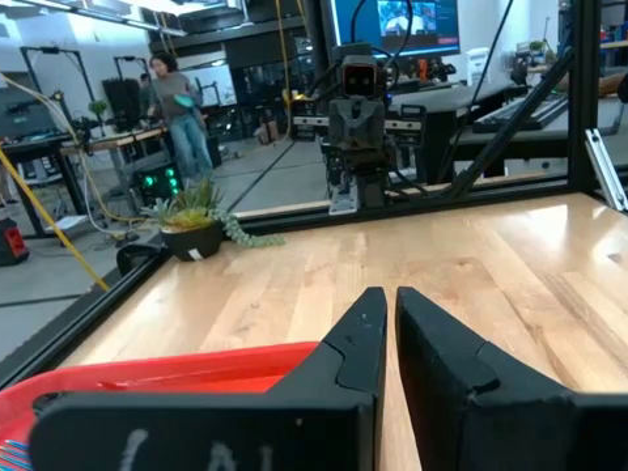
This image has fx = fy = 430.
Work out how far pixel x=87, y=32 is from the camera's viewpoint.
5097 millimetres
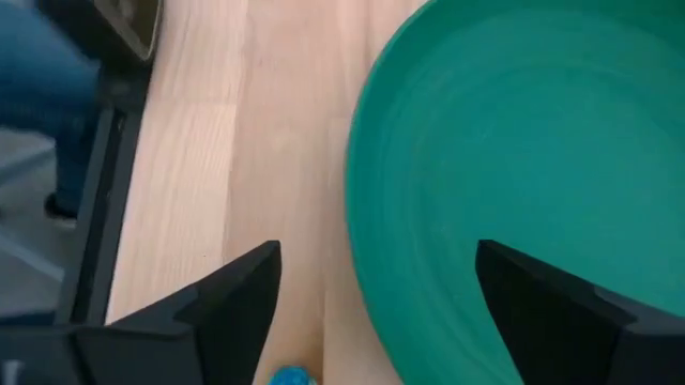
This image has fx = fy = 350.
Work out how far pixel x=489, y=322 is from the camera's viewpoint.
148 millimetres
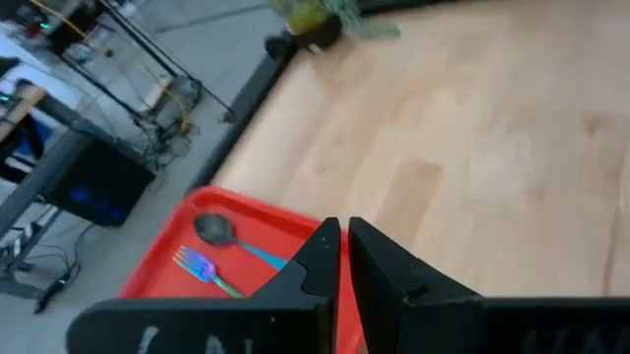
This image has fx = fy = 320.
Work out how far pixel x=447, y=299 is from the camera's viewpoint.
56 millimetres
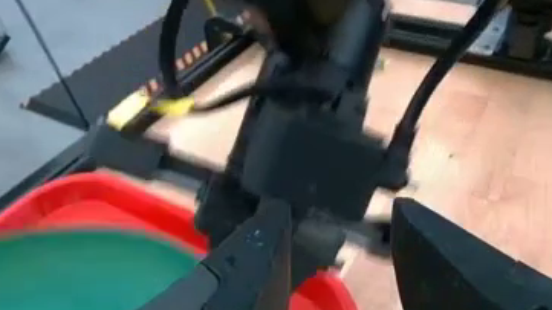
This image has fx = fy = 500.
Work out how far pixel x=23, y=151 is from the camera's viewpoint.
2000 millimetres
